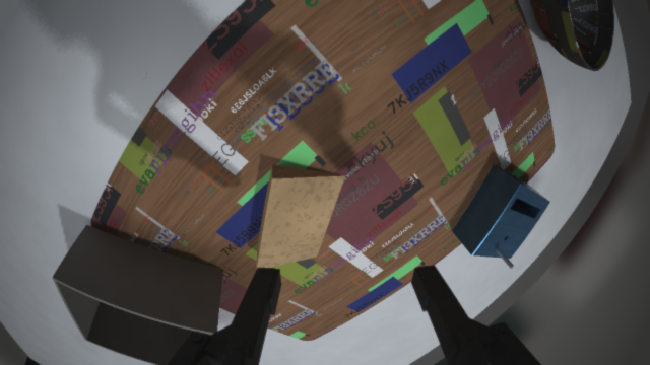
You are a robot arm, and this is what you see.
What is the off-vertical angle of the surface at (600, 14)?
around 8°
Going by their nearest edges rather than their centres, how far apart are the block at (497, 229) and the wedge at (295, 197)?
around 12.1 cm
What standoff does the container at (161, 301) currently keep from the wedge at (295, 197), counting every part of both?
around 3.5 cm
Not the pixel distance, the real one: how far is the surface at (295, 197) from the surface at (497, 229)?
around 16.5 cm
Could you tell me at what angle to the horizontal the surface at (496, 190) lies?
around 90°
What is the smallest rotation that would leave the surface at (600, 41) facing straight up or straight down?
around 84°
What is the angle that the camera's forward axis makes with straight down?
around 32°
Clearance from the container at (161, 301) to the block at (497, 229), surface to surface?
around 20.2 cm
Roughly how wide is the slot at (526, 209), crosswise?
around 1.1 cm
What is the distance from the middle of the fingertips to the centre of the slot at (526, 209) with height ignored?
around 17.6 cm
